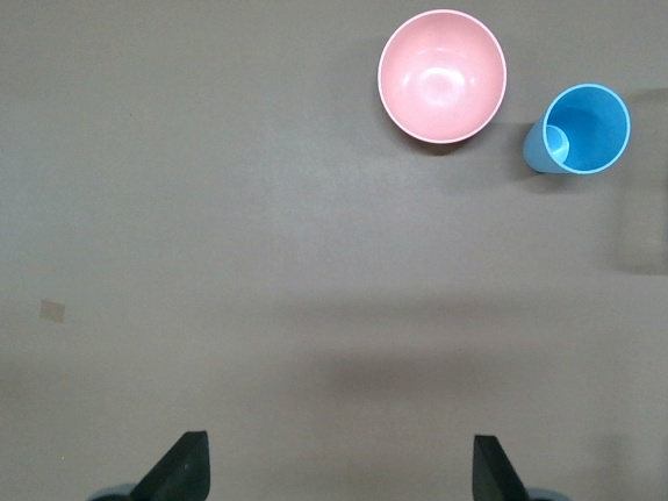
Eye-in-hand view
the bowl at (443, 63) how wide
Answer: Something like 13.4 centimeters.
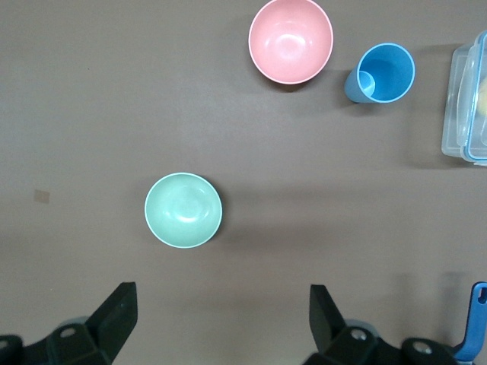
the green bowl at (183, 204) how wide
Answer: Something like 13.4 centimeters.
